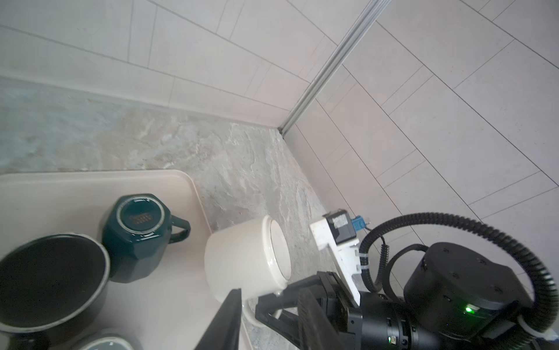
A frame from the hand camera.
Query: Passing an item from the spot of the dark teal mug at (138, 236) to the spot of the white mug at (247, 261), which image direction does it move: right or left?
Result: right
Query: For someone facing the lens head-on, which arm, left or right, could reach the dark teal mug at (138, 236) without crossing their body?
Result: right
